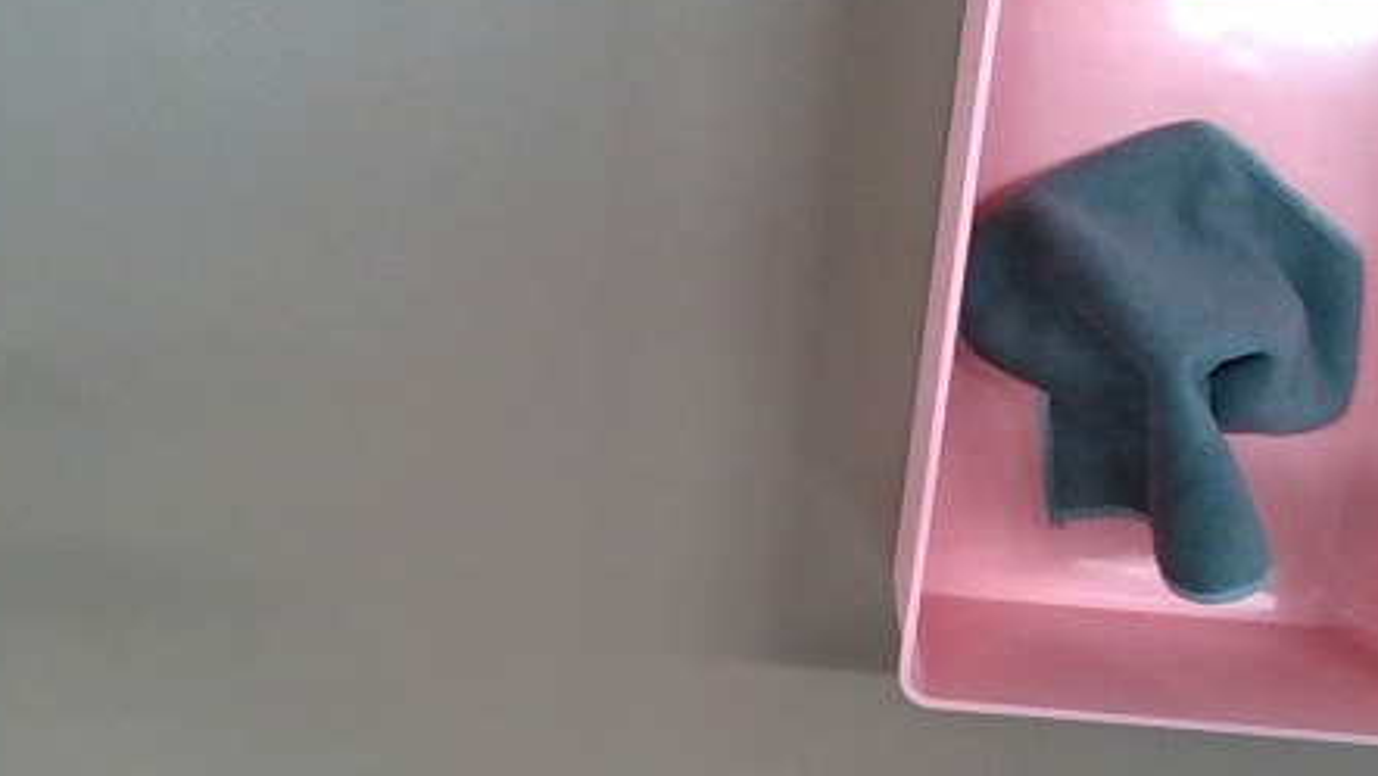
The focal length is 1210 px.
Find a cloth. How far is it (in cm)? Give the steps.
Location: (1158, 278)
Edges: (1068, 523), (1238, 142)
Span in pixels = √((1238 − 1068)² + (523 − 142)²) = 417 px
Physical span ≈ 17.5 cm
Depth = focal length × physical span / span in pixels = 1210 × 17.5 / 417 = 50.8 cm
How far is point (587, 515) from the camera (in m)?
0.572
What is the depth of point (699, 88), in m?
0.514
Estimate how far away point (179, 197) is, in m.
0.539
